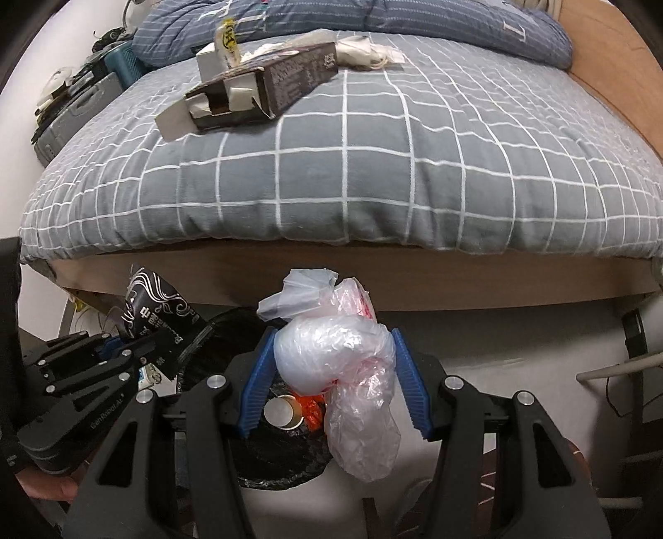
Relative to the camera, is the point at column 436, row 156 nearer than the point at column 287, row 314?
Answer:
No
Compute the depth of the point at column 307, row 104 in camera coordinates. (Unit: centimeters)
Answer:
18.0 cm
What depth does the camera see the point at column 319, row 259 at in centimeters?
Answer:
25.5 cm
Report the depth value at the point at column 454, row 186. (Unit: centimeters)
Answer:
16.8 cm
Work out how far the point at column 359, row 92 is from the camera's viewpoint. (Unit: centimeters)
Answer:
18.9 cm
For the log: distance between the point at column 307, row 104 and the point at column 287, row 314 in centimeters?
Answer:
17.4 cm
